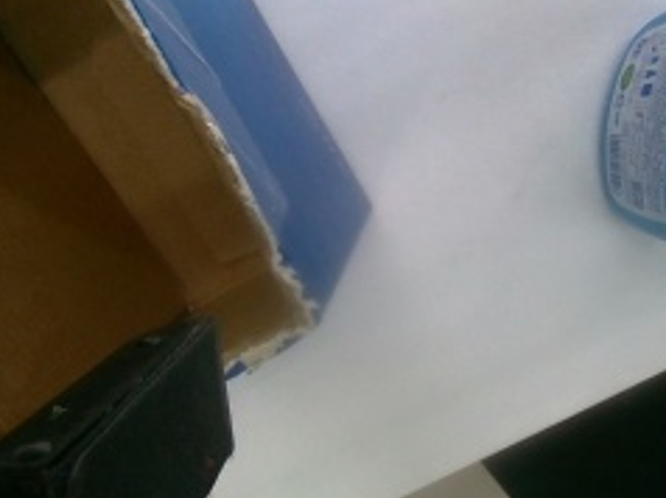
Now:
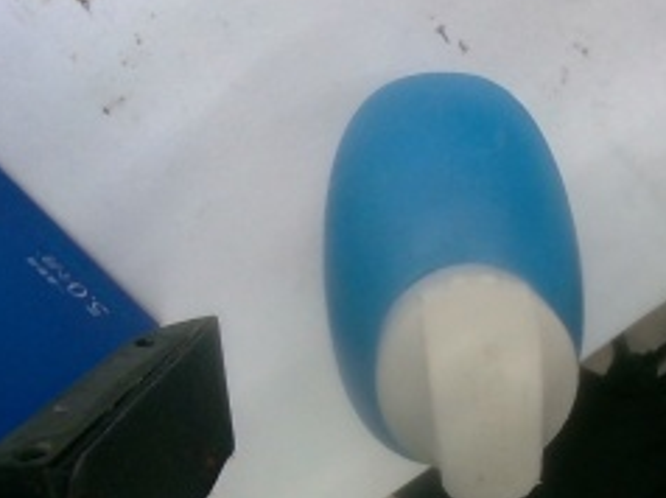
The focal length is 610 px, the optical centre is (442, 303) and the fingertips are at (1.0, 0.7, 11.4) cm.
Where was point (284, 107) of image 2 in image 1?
[551, 5]
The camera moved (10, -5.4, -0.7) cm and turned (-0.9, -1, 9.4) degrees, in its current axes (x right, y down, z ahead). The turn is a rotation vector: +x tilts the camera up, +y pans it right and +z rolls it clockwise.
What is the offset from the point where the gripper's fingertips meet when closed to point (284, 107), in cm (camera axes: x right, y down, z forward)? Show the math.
Match in image 1: (551, 5)
Lens distortion: small
Corrected for the turn = (551, 5) rotated by (0.9, 1, -9.4) degrees = (511, -23)
Disparity in x = 511 - 284 = 227 px
Pixels from centre = 511 - 442 = 69 px
Depth = (focal length * move right - pixels from centre * move ahead) / disparity = (610 * 10 - 69 * (-0.7)) / 227 = (6100 - (-48.3)) / 227 = 6148.3 / 227 = 27.1 cm
Right of the camera = (x - centre x) * depth / focal length = (284 - 442) * 27.1 / 610 = -7.0 cm
Down from the camera = (y - centre y) * depth / focal length = (107 - 303) * 27.1 / 610 = -8.7 cm
From the fingertips = (right, down, depth) - fingertips = (-7.0, -8.7, 27.1) - (1.0, 0.7, 11.4) = (-8.0, -9.4, 15.7) cm
Between the fingers? no
